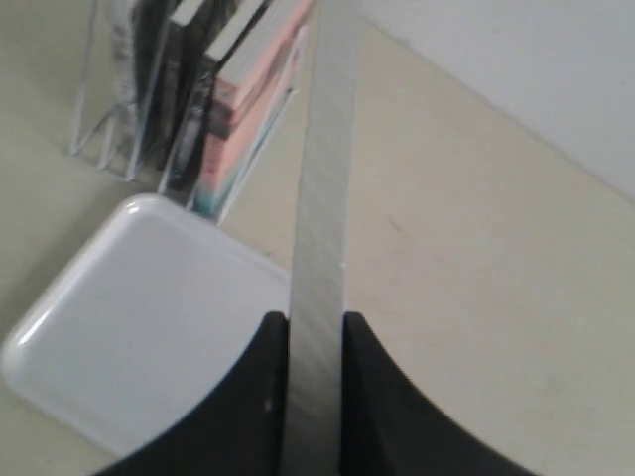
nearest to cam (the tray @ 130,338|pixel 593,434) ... The tray @ 130,338
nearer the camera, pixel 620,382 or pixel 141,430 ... Pixel 141,430
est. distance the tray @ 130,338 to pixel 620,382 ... 0.522 m
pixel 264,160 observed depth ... 0.541 m
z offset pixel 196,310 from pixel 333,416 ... 0.363 m
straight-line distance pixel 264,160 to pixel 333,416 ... 0.463 m
